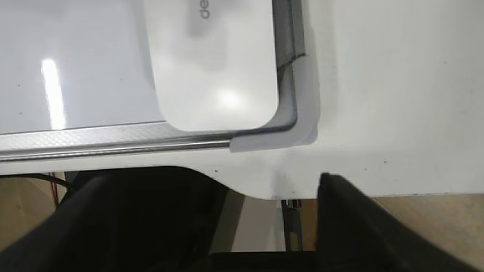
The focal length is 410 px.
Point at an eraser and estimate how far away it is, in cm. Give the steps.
Pixel: (212, 23)
Endpoints: (147, 32), (272, 25)
Size in the image = sqrt((272 - 147)**2 + (32 - 25)**2) = 125 px
Physical size ~ 5.9 cm
Distance = focal length * physical size / size in the image = 410 * 5.9 / 125 = 19.4 cm
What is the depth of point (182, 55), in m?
0.20
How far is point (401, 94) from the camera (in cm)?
21.8
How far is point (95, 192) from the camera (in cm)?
10.5
